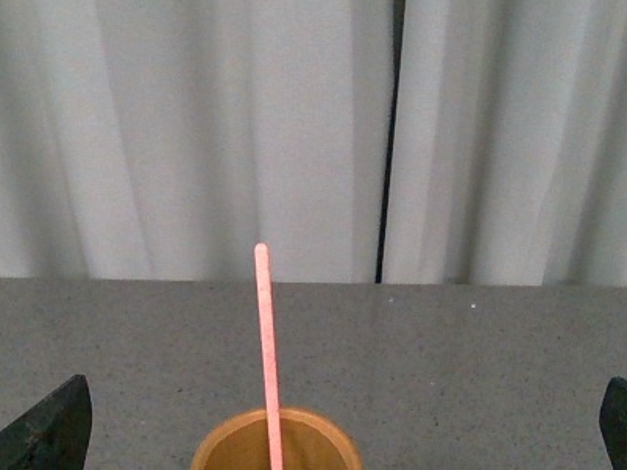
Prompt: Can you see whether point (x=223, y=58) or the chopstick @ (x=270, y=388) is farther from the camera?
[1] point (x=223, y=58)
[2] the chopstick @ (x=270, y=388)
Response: [1] point (x=223, y=58)

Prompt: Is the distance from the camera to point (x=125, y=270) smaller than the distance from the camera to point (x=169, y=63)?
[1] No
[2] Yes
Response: [1] No

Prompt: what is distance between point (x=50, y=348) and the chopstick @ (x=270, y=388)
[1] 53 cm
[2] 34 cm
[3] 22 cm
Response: [2] 34 cm

